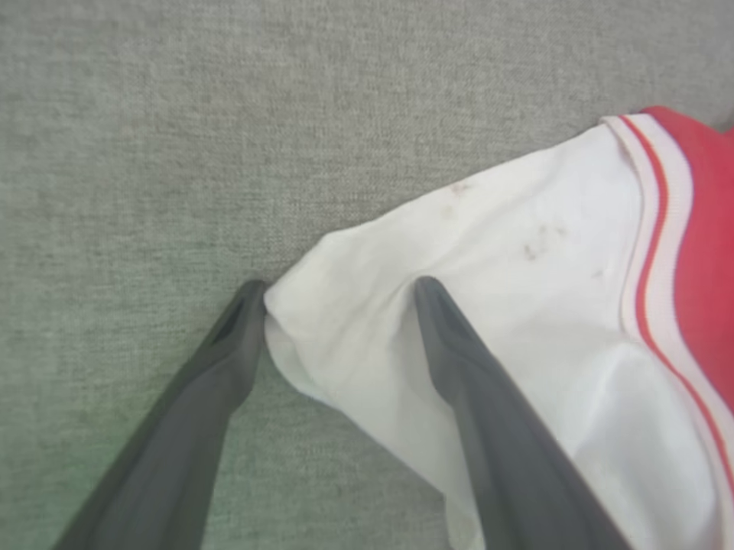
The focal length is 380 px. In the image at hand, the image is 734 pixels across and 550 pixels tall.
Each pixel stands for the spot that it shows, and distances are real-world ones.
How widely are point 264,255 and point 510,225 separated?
0.241ft

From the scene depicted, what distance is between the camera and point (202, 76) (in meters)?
0.094

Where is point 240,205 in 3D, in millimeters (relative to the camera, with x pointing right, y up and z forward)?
(-33, 18, 97)

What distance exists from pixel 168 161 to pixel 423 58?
79mm

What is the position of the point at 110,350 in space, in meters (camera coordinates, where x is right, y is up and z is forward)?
(-0.062, -0.018, 0.089)

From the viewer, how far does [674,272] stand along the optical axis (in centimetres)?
12.4

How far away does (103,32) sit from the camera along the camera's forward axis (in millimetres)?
88

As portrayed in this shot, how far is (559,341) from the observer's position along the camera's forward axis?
111 mm

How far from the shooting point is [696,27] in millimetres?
145

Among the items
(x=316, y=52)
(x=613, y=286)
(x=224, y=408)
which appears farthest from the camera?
(x=613, y=286)

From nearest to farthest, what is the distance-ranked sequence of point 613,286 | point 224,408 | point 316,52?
point 224,408 → point 316,52 → point 613,286

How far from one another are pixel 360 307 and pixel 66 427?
77 millimetres

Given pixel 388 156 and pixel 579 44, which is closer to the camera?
pixel 388 156

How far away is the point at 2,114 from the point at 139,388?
74 mm

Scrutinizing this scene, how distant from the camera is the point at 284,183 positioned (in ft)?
0.326

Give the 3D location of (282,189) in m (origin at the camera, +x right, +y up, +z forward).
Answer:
(-0.023, 0.023, 0.099)

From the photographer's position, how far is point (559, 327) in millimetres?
114

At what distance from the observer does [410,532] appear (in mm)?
114

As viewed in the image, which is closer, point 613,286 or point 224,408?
point 224,408

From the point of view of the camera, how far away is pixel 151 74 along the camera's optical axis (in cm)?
9.1

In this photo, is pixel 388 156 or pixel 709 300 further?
pixel 709 300

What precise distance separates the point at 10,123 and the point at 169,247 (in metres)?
0.047

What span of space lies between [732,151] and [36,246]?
22.2 cm
